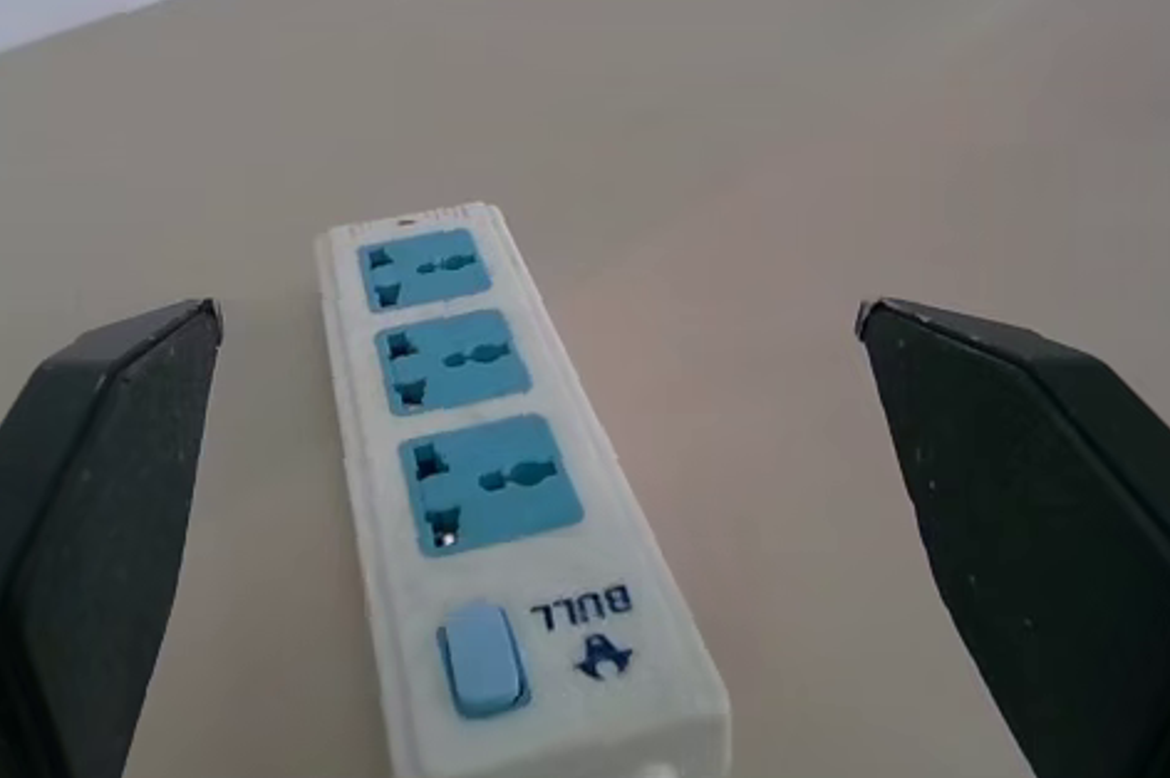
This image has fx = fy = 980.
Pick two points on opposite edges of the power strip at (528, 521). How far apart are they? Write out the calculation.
Real span ≈ 5.4 cm
Edges: (360, 550), (633, 503)
Span in the image = √((633 − 360)² + (550 − 503)²) = 277 px
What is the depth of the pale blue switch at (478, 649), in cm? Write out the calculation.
Real span ≈ 2.0 cm
Edges: (466, 605), (496, 712)
Span in the image = √((496 − 466)² + (712 − 605)²) = 111 px
Depth = focal length × real span / span in the image = 980 × 2.0 / 111 = 17.7 cm
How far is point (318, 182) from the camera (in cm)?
38.0
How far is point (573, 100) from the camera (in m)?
0.418
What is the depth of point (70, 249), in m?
0.358
